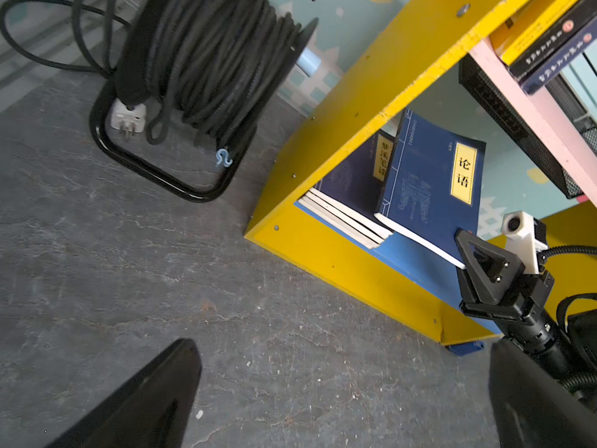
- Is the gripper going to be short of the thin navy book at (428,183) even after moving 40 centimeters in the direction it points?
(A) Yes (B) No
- (B) No
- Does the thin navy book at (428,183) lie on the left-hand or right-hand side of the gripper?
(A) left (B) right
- (B) right
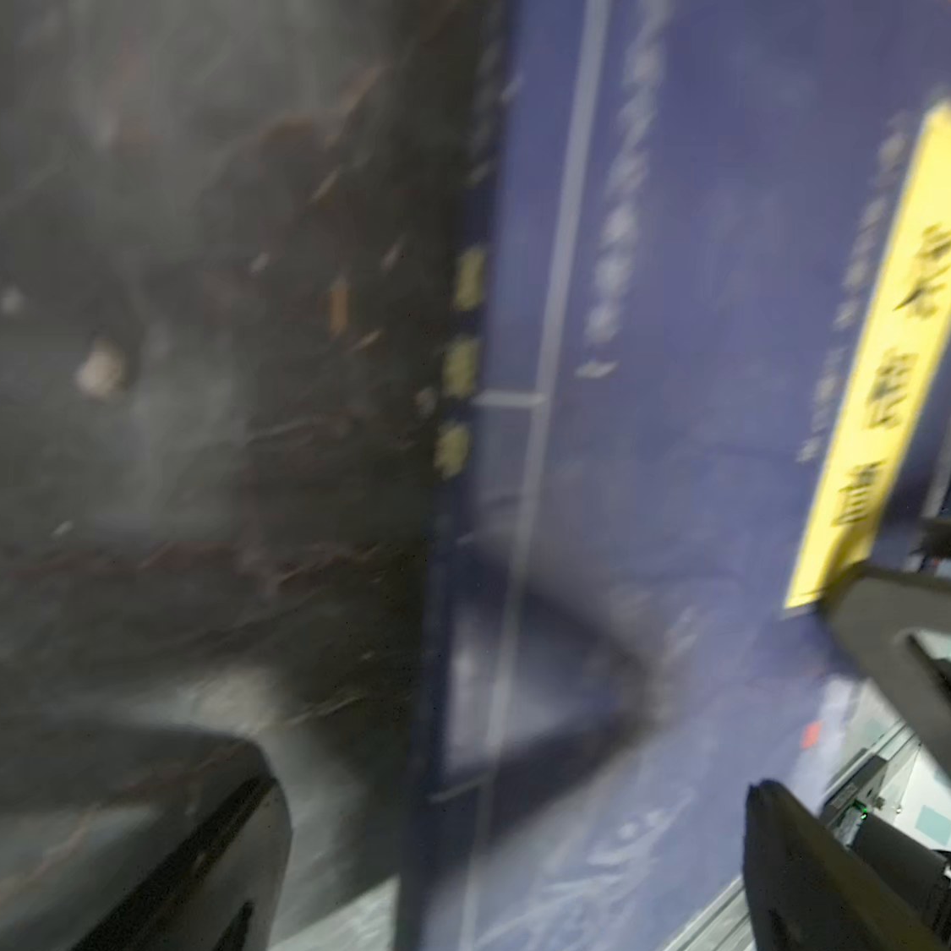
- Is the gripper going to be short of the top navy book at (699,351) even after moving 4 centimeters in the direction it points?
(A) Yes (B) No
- (B) No
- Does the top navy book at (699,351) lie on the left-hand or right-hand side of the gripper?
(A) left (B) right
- (B) right
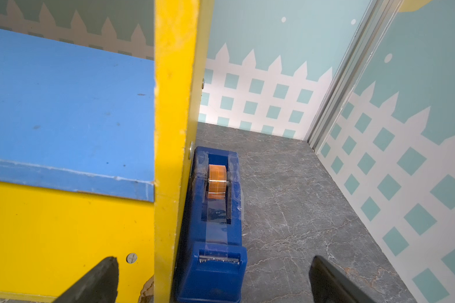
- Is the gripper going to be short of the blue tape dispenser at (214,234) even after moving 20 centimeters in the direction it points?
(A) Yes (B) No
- (B) No
